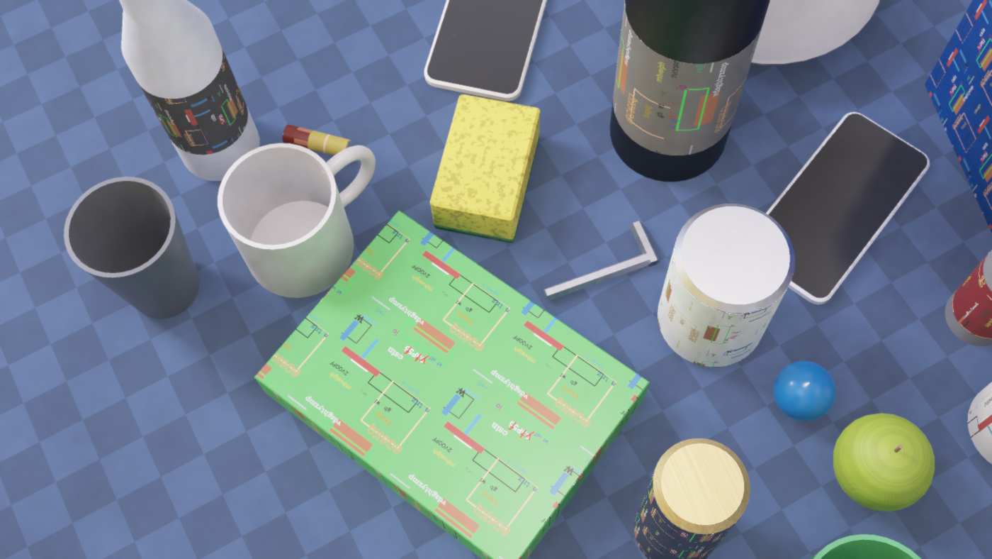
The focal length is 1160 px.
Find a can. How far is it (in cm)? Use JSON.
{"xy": [691, 501], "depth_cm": 62.8}
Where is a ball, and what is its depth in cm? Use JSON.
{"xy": [804, 391], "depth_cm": 75.0}
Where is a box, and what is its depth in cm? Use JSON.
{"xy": [453, 390], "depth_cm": 75.9}
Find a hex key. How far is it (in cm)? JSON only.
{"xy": [611, 270], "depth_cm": 81.9}
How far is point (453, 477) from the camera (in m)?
0.736
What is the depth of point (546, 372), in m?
0.762
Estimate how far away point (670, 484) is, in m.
0.632
